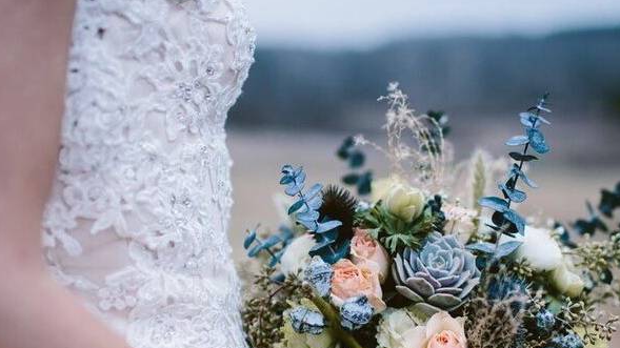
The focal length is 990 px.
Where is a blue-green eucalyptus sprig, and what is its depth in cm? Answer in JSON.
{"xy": [510, 186], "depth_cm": 63.1}
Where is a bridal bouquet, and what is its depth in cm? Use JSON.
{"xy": [437, 311], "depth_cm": 64.5}
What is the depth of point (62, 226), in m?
0.53
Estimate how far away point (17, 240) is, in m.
0.45
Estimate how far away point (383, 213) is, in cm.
67.6
